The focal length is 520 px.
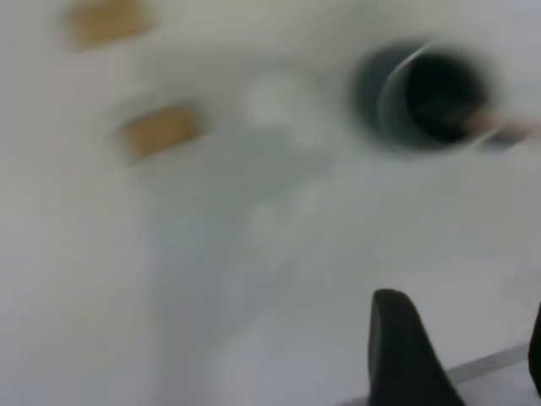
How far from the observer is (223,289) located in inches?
18.24

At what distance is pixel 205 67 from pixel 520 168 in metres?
0.29

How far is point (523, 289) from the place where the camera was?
48.6 centimetres

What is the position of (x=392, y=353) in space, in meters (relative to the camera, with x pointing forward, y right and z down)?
(0.090, 0.020, 0.025)

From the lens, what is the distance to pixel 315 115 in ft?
1.44

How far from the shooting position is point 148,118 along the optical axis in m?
0.41

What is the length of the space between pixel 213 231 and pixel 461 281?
23.2cm

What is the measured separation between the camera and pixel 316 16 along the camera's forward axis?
0.42 meters

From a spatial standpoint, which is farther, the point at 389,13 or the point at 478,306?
the point at 478,306

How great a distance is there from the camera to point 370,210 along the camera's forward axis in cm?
45.9

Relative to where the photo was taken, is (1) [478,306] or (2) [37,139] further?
(1) [478,306]

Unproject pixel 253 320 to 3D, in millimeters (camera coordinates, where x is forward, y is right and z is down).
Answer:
(471, -21, 101)

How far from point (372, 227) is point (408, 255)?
0.04 m

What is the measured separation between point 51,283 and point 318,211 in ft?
0.78

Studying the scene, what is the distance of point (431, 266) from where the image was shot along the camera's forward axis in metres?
0.47

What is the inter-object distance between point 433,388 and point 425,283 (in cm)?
41.7

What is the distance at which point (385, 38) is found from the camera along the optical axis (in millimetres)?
430

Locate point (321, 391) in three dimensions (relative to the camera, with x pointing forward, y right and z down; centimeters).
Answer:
(49.0, 4.3, 17.2)

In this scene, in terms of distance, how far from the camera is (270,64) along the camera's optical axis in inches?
16.84

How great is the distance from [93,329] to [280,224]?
0.623 ft
